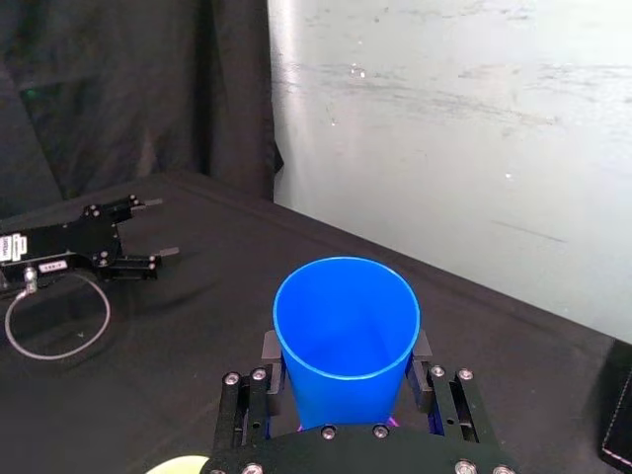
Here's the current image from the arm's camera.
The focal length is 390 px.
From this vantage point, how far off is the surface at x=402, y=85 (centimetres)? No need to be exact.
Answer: 73 cm, roughly.
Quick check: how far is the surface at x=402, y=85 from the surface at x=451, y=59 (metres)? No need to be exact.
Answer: I'd say 0.11 m.
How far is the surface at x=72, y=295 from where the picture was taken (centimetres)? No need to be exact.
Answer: The depth is 48 cm.
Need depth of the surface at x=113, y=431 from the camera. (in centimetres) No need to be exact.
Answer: I'd say 32 cm.
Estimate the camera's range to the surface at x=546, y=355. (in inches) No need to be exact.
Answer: The depth is 15 in.
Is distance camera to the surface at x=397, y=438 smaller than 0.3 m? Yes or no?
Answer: yes
